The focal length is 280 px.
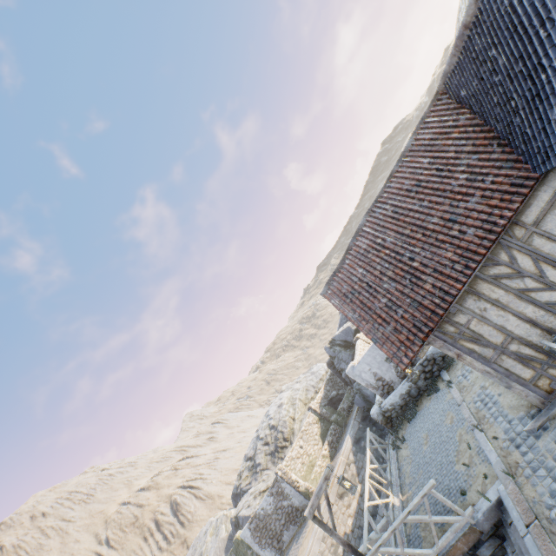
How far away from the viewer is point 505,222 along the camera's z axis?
6.21 m

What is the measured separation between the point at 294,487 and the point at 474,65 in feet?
79.5

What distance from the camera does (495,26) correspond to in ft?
18.2

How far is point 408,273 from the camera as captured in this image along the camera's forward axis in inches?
312

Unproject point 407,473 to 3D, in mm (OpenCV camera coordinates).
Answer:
(4832, 7257, 10344)

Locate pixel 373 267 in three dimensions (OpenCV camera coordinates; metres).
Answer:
(3.10, -0.35, 9.05)

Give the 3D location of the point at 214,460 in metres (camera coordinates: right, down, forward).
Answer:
(-13.65, 39.10, 59.44)

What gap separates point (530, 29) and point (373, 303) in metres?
6.53

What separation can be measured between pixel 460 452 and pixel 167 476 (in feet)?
229

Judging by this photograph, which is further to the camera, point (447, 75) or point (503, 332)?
point (447, 75)

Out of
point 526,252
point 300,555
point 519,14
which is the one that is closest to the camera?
point 519,14

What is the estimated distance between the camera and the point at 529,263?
628 centimetres

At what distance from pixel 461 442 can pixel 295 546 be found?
1575 cm

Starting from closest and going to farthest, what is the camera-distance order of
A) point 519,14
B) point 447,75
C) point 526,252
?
point 519,14 → point 526,252 → point 447,75

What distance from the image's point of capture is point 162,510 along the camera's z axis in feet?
163

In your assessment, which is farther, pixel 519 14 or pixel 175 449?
pixel 175 449

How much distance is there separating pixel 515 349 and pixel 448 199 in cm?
408

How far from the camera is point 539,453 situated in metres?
5.97

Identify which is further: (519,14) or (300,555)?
(300,555)

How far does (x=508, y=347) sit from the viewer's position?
6520 mm

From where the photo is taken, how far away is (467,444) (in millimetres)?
8023

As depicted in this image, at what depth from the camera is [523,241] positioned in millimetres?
6262

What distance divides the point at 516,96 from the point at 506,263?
11.5 ft
